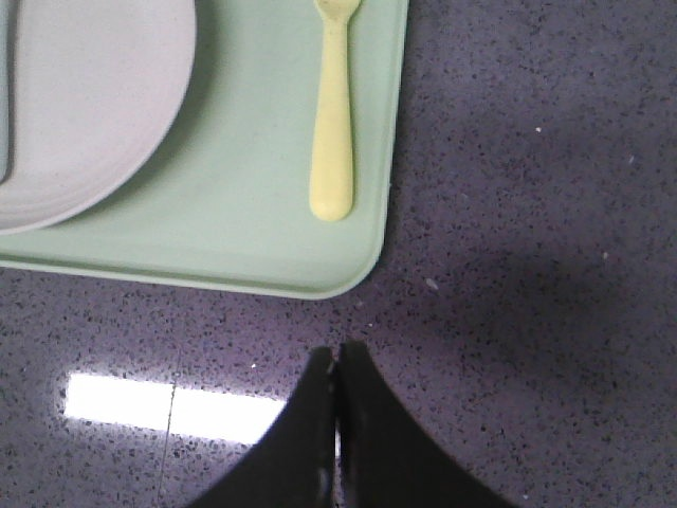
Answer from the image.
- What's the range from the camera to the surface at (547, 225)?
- 26.4 centimeters, roughly.
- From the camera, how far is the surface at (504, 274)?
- Maybe 26.2 centimeters.
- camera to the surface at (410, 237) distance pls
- Estimated at 26.6 centimeters.
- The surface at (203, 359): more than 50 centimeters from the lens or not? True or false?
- false
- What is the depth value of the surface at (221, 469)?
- Roughly 25.5 centimeters from the viewpoint.
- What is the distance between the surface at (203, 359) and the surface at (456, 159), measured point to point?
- About 16.4 centimeters apart.
